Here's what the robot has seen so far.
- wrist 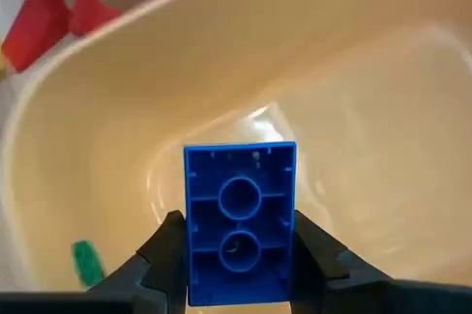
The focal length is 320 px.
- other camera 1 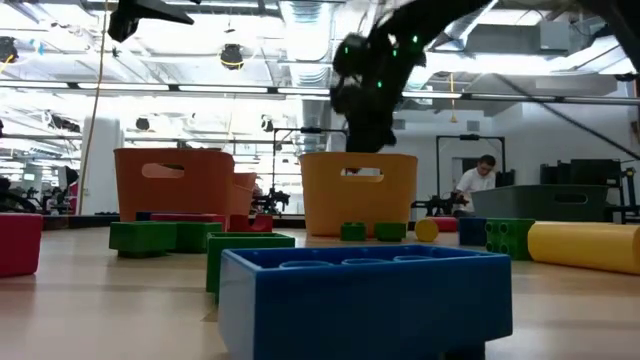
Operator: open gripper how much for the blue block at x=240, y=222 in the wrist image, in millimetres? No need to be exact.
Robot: Around 29 mm, I'd say.
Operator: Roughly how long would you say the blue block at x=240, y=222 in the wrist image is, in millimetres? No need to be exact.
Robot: I'd guess 44 mm.
